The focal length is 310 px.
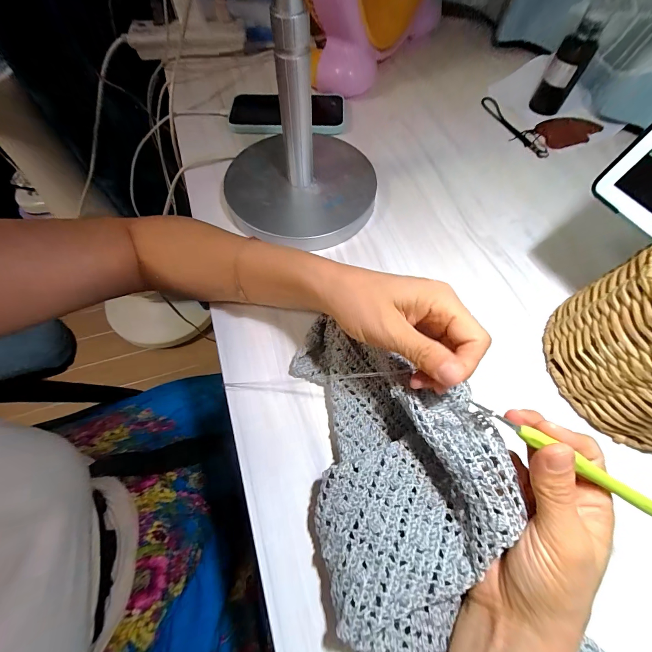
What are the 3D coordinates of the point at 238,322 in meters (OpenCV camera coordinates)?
(-0.085, -0.004, 0.305)

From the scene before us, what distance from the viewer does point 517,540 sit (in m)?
0.17

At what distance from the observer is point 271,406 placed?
0.27 metres

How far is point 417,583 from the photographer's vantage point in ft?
0.59

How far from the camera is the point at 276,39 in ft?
0.82

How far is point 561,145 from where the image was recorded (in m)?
0.44

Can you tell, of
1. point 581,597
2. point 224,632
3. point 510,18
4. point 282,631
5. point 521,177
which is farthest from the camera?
point 510,18

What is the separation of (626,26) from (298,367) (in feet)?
2.09

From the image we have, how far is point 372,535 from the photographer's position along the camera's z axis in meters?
0.19

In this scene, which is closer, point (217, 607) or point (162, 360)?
point (217, 607)

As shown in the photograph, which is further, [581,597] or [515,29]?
[515,29]

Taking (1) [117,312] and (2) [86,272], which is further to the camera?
(1) [117,312]

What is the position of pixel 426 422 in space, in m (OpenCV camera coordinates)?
(0.064, 0.062, 0.199)

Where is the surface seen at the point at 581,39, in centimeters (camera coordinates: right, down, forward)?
(32.6, -36.6, 40.1)

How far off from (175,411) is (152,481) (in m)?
0.12

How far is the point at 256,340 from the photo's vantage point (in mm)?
299

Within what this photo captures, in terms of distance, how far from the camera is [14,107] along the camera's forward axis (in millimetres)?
559

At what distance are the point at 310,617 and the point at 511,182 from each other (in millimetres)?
508

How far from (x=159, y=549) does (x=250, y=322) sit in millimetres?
284

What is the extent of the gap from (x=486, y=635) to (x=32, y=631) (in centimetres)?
27.9

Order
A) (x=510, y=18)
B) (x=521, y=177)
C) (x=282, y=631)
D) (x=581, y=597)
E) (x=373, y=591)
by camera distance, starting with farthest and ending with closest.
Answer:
1. (x=510, y=18)
2. (x=521, y=177)
3. (x=282, y=631)
4. (x=373, y=591)
5. (x=581, y=597)

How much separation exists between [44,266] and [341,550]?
0.28m

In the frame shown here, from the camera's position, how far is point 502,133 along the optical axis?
45.5 centimetres
